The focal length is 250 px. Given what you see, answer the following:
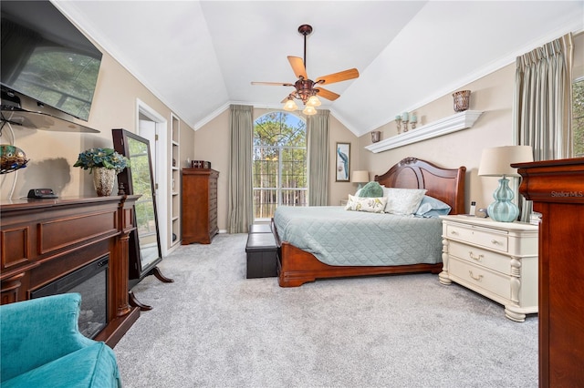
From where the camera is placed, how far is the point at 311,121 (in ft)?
19.0

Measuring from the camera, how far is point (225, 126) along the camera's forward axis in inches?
219

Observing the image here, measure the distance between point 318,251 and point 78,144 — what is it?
2.33m

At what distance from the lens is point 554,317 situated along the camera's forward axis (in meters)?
0.73

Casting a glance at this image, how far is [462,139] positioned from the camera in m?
3.18

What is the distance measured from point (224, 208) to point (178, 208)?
1.23m

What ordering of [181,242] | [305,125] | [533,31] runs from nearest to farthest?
[533,31]
[181,242]
[305,125]

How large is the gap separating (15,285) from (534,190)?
192cm

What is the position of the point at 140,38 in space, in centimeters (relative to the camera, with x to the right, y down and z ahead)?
(-149, -154, 248)

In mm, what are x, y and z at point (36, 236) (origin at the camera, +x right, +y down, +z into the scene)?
(-1168, 194, 1146)

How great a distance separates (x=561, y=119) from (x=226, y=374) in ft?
10.4

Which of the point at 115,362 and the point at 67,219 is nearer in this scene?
the point at 115,362

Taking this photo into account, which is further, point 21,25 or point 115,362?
point 21,25

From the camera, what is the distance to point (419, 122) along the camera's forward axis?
4008 millimetres

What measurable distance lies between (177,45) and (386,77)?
2.99 meters

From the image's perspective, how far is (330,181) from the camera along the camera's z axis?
598 cm

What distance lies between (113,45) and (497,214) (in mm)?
3903

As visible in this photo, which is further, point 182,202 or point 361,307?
point 182,202

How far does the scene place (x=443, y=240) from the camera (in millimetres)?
2781

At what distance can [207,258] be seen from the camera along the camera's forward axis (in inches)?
144

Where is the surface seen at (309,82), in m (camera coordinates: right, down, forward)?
(0.21, -1.30, 2.91)

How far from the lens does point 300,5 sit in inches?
104

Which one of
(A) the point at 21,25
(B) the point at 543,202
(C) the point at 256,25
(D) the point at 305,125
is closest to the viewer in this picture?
(B) the point at 543,202
